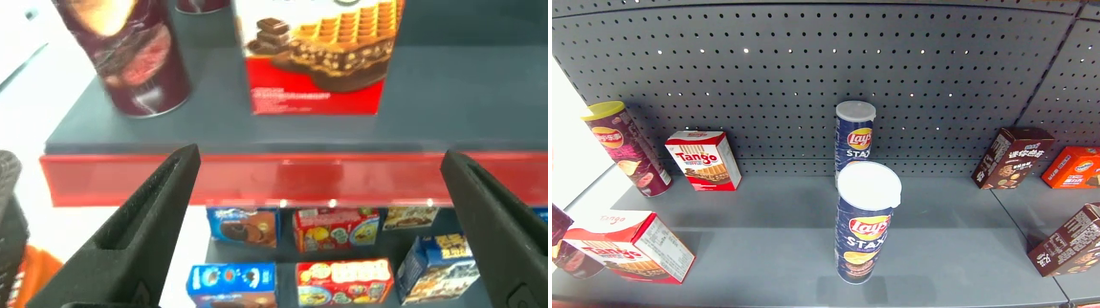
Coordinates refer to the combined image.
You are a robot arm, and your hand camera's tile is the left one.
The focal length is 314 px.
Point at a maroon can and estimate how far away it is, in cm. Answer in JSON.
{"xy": [133, 57], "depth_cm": 21.4}
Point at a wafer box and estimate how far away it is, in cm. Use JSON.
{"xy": [320, 57], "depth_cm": 20.7}
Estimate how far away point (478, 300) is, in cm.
51.2
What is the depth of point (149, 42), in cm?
21.2
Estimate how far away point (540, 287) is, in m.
0.075
